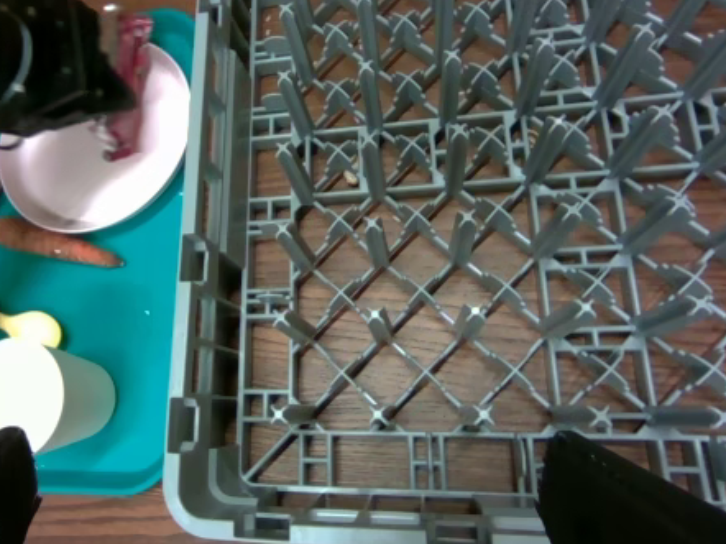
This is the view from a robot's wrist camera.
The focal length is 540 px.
- Find the left/right offset of the grey rack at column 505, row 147 relative to the tips of the gripper. (Unit: centimeters) Positive means right.
= +15.2
- How far ahead along the tool axis is the grey rack from the TCP? (Unit: centimeters)
= 30.3
- Could you estimate how far the cup at column 40, row 390 is from the fingertips of the gripper? (Unit: centimeters)
= 28.9
- Please estimate how far the spoon lies ahead of the gripper tips along its pointing axis. (Unit: centimeters)
= 29.5
- How far is the spoon displaced sideways from the gripper fingers? (Unit: centimeters) Use signs: + is right.
= -20.5
